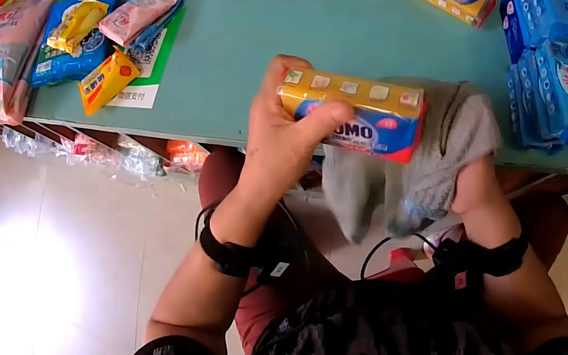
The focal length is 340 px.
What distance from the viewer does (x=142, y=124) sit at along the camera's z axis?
47.2cm

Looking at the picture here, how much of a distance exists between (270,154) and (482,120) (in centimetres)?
16.3

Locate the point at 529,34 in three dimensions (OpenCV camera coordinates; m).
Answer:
(0.299, -0.168, 0.313)

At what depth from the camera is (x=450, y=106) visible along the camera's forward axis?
0.251 m

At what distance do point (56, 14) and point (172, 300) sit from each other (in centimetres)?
55.9

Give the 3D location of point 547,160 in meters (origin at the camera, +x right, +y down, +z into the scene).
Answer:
(0.334, -0.011, 0.343)

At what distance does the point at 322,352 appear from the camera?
0.822ft

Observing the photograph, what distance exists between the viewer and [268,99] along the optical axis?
26.5 cm

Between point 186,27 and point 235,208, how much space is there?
1.098ft

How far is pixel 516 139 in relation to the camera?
34.4 cm

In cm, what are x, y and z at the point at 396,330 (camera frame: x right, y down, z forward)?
(9.7, 14.2, 27.7)

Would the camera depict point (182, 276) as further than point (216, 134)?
No

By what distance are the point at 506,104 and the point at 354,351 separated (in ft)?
1.119

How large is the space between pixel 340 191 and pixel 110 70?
1.248ft

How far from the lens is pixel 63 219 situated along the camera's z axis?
1.505m

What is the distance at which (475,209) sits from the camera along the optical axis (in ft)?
0.919

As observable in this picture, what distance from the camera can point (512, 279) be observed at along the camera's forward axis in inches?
11.26

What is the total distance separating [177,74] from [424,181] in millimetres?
371

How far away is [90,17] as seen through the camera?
463 mm
